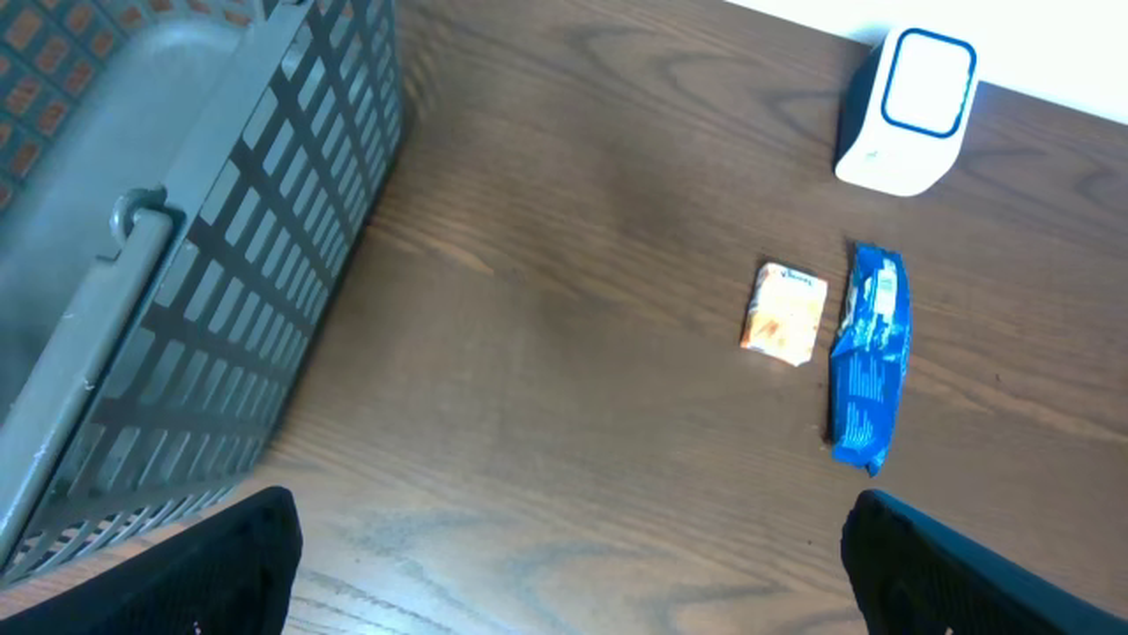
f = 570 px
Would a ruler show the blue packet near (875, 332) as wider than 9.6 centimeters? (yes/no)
No
